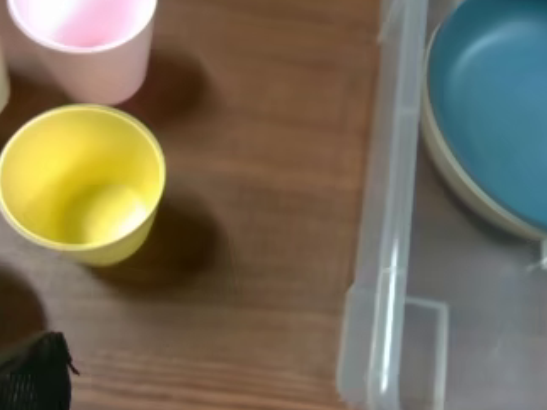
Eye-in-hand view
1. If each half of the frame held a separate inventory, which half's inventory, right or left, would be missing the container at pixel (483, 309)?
left
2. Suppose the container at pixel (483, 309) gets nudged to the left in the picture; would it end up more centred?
yes
